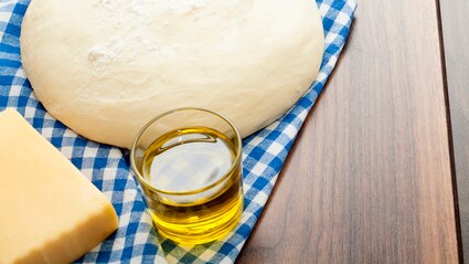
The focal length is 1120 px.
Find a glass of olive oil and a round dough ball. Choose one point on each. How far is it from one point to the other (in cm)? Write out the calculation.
Glass of olive oil: at (190, 173), depth: about 74.2 cm
Round dough ball: at (169, 31), depth: about 80.2 cm
Offset across the image: about 9.8 cm
Depth offset = 80.2 - 74.2 = 6.0 cm
Straight-line distance = sqrt(offset across the image^2 + depth offset^2) = sqrt(9.8^2 + 6.0^2) = 11.5 cm
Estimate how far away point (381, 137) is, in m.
0.823
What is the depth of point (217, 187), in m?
0.716
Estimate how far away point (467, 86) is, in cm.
85.5
